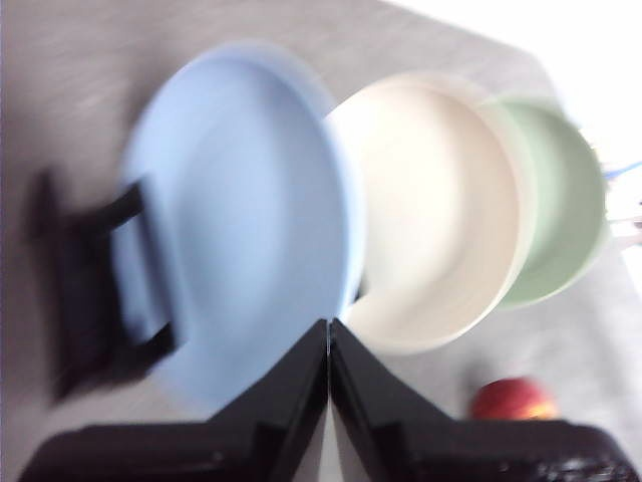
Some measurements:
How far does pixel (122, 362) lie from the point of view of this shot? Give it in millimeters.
292 mm.
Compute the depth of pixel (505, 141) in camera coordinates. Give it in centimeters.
30 cm.
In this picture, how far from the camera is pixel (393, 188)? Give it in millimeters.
372 mm.
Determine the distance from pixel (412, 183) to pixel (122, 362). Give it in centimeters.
24 cm.
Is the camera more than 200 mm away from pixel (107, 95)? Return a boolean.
True
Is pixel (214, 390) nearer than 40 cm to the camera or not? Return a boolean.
True
